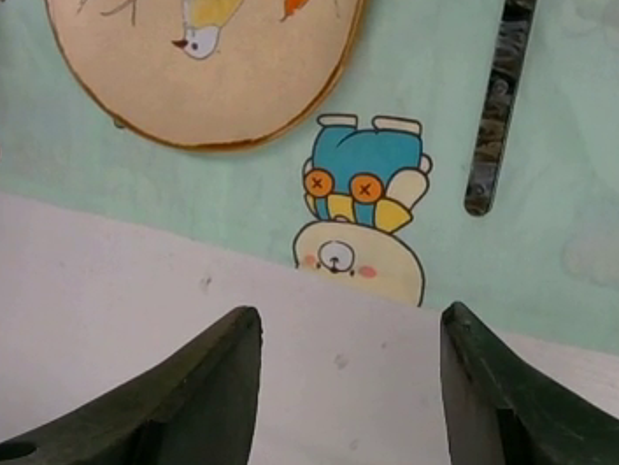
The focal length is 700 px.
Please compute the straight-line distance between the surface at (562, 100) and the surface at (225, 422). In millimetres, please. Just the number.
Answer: 224
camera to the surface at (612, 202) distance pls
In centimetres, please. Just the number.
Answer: 28.2
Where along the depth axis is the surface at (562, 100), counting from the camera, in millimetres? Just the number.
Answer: 286
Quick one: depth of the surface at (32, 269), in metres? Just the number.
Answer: 0.461
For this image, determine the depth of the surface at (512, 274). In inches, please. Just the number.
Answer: 12.1
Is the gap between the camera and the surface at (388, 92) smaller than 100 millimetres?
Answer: no
